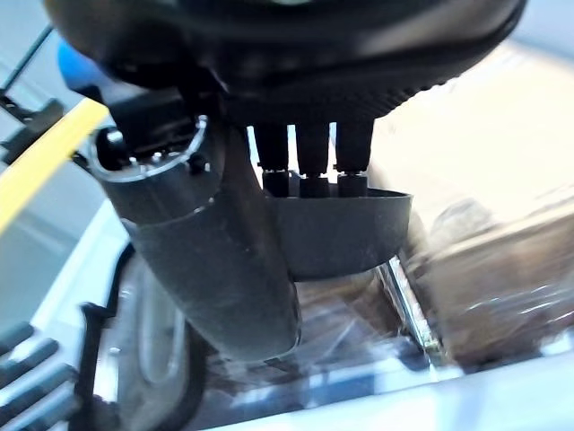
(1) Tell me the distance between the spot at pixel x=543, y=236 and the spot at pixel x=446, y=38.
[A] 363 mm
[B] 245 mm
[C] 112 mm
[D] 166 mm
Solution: [D] 166 mm
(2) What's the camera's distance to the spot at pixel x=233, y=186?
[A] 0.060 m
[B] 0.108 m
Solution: [A] 0.060 m
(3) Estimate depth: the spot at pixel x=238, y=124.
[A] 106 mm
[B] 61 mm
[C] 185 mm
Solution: [B] 61 mm
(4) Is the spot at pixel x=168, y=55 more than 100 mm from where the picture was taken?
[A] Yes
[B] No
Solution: [B] No
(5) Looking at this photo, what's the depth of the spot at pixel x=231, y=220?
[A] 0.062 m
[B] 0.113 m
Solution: [A] 0.062 m
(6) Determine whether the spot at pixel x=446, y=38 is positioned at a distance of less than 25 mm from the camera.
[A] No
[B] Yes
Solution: [A] No
